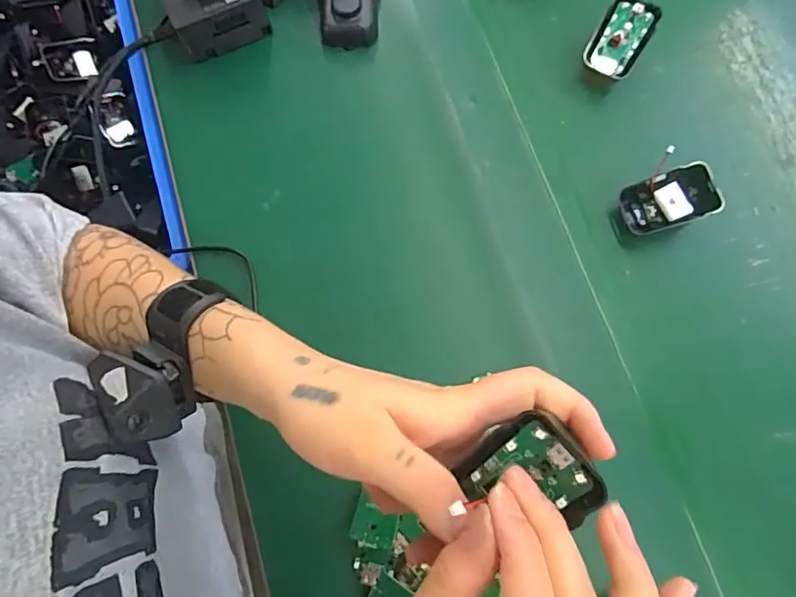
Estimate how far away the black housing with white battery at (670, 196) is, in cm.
42.3
